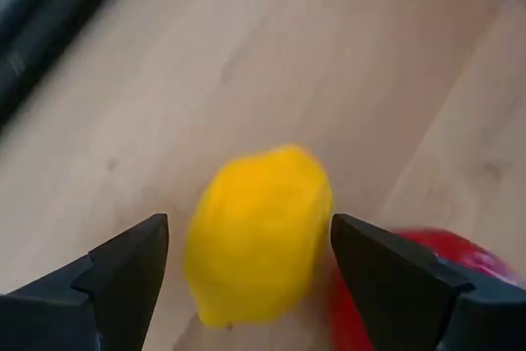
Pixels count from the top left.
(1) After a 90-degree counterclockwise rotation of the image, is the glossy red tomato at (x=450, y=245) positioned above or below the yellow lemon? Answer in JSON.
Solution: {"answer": "above"}
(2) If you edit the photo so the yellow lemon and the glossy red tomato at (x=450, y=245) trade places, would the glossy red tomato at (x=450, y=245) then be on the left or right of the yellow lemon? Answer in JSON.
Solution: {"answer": "left"}
